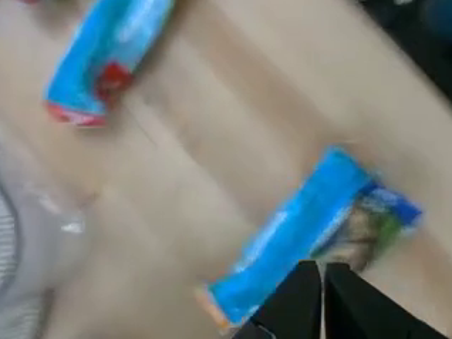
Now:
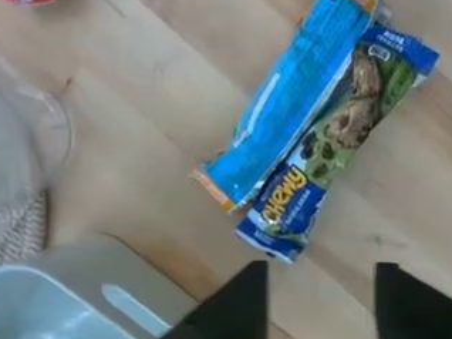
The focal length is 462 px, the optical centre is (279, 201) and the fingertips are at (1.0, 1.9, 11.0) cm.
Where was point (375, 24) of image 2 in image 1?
[371, 181]
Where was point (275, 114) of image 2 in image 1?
[280, 246]
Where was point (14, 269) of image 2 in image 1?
out of view
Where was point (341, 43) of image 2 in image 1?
[342, 193]
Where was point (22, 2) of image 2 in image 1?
[71, 123]
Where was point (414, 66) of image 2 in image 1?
[402, 219]
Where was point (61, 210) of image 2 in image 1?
[59, 309]
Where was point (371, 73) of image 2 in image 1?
[366, 221]
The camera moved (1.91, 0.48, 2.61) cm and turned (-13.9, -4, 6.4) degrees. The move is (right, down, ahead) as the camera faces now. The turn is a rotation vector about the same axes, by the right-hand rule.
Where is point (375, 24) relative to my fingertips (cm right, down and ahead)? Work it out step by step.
Match in image 1: (371, 181)
Lens distortion: small
Without the rotation = (371, 181) rotated by (13.9, 4, -6.4) degrees = (401, 51)
Disparity in y = 51 - 24 = 27 px
Pixels from centre = 51 - 201 = -150 px
Depth = (focal length * move down - pixels from centre * move ahead) / disparity = (462 * 0.48 - (-150) * 2.61) / 27 = (221.76 - (-391.5)) / 27 = 613.26 / 27 = 22.7 cm
Right of the camera = (x - centre x) * depth / focal length = (375 - 279) * 22.7 / 462 = 4.7 cm
Down from the camera = (y - centre y) * depth / focal length = (24 - 201) * 22.7 / 462 = -8.7 cm
From the fingertips = (right, down, depth) - fingertips = (4.7, -8.7, 22.7) - (1.0, 1.9, 11.0) = (3.7, -10.6, 11.7) cm
Between the fingers? no
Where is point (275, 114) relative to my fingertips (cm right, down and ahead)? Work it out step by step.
Match in image 1: (280, 246)
Lens distortion: small
Without the rotation = (280, 246) rotated by (13.9, 4, -6.4) degrees = (311, 131)
Disparity in x = 311 - 275 = 36 px
Pixels from centre = 311 - 279 = 32 px
Depth = (focal length * move right - pixels from centre * move ahead) / disparity = (462 * 1.91 - 32 * 2.61) / 36 = (882.42 - 83.52) / 36 = 798.9 / 36 = 22.2 cm
Right of the camera = (x - centre x) * depth / focal length = (275 - 279) * 22.2 / 462 = -0.2 cm
Down from the camera = (y - centre y) * depth / focal length = (114 - 201) * 22.2 / 462 = -4.2 cm
From the fingertips = (right, down, depth) - fingertips = (-0.2, -4.2, 22.2) - (1.0, 1.9, 11.0) = (-1.2, -6.1, 11.2) cm
Between the fingers? no
